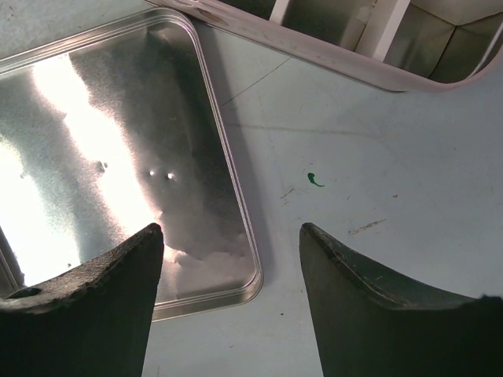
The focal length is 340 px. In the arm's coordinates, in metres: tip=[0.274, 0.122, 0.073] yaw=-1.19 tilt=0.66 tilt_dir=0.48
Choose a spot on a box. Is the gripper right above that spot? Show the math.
Box: pixel (335, 55)
Where the gripper would land: (239, 192)
Offset right in the image ≈ 0.046 m
Offset up in the image ≈ 0.075 m
Image right, in the arm's axes = (cos(yaw), sin(yaw)) = (cos(-1.19), sin(-1.19)) = (0.372, -0.928)
Image up, in the arm's axes = (-sin(yaw), cos(yaw)) = (0.928, 0.372)
Move = offset right × image right + offset up × image up = 0.046 × (0.372, -0.928) + 0.075 × (0.928, 0.372) = (0.087, -0.015) m
Target = tip + move = (0.274, 0.122) + (0.087, -0.015) = (0.361, 0.107) m
Distance to move = √(0.087² + (-0.015)²) = 0.088 m
Lined up (within 0.02 m)? 0.088 ≥ 0.02, so no
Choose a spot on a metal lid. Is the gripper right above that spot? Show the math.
Metal lid: pixel (75, 141)
Where the gripper would land: (239, 192)
Offset right in the image ≈ -0.103 m
Offset up in the image ≈ 0.033 m
Image right, in the arm's axes = (cos(yaw), sin(yaw)) = (cos(-1.19), sin(-1.19)) = (0.372, -0.928)
Image up, in the arm's axes = (-sin(yaw), cos(yaw)) = (0.928, 0.372)
Move = offset right × image right + offset up × image up = -0.103 × (0.372, -0.928) + 0.033 × (0.928, 0.372) = (-0.008, 0.108) m
Target = tip + move = (0.274, 0.122) + (-0.008, 0.108) = (0.266, 0.230) m
Distance to move = √((-0.008)² + 0.108²) = 0.108 m
Lined up (within 0.02 m)? 0.108 ≥ 0.02, so no
